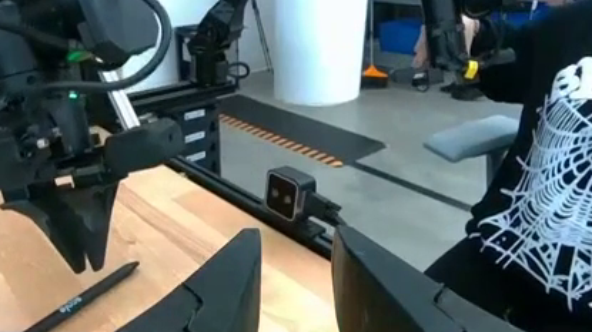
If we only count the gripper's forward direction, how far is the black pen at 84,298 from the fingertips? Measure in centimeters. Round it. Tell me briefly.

Around 22 cm forward.

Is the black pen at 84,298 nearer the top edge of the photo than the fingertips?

No.

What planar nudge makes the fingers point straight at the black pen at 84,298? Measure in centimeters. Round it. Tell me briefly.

Move the gripper 15 cm to the left and 17 cm down.

